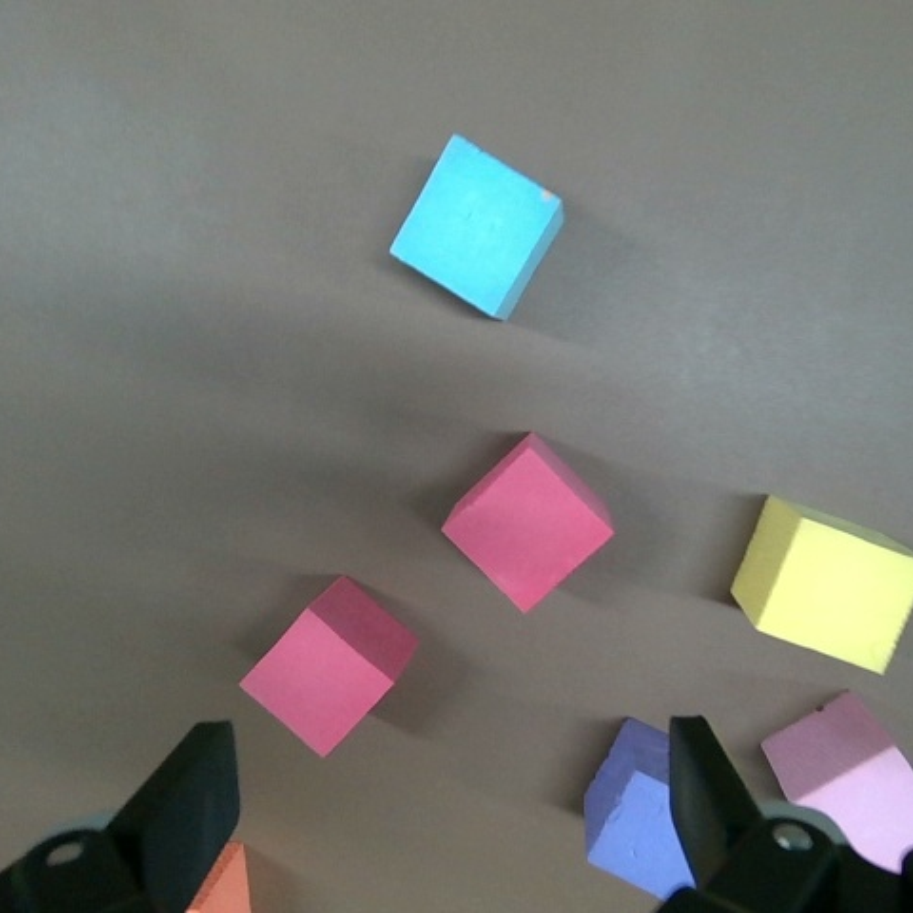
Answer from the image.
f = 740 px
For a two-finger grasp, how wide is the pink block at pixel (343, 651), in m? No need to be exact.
0.08 m

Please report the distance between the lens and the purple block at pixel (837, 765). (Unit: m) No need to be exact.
0.36 m

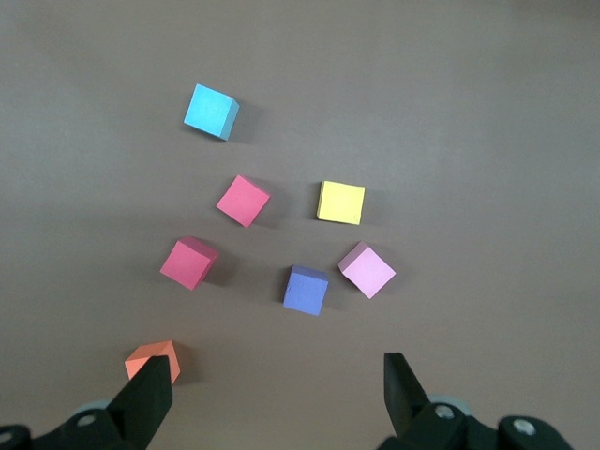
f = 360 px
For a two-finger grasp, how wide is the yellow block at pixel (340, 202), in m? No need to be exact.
0.06 m

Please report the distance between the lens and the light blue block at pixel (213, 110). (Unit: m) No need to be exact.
0.54 m

